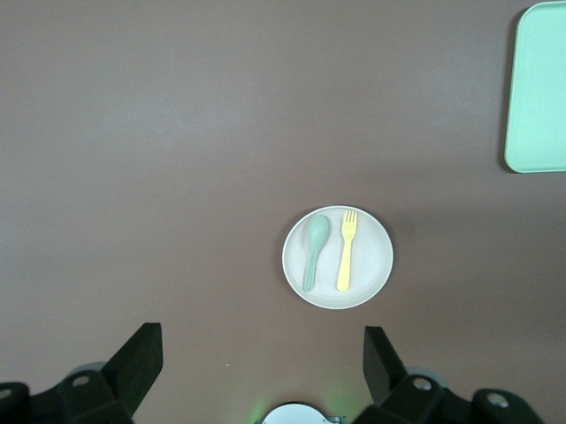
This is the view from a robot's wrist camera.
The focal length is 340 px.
Q1. Is the plate at x=372, y=249 less broad than 160 mm?
A1. no

Q2. Work out the camera-relative left/right, up/down and forward/back move that takes the spoon at x=319, y=225 to the spot where the fork at x=350, y=218 is. I need it in mm.
A2. 57 to the right / 13 up / 6 forward

Q3. For the plate at x=372, y=249 to end up horizontally centred in the image, which way sideways does it need to move?
A3. left

